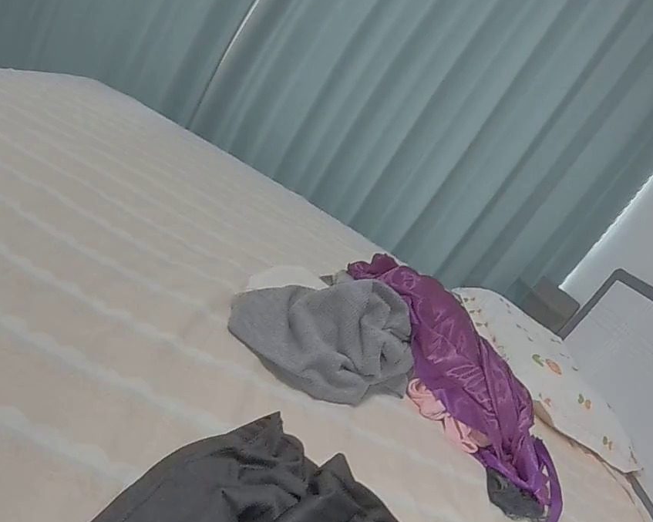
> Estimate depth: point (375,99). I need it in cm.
153.4
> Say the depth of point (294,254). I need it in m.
0.774
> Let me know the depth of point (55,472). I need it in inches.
7.5
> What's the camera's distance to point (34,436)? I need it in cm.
20.2
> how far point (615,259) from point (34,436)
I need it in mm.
1755
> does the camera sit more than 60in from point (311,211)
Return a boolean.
False
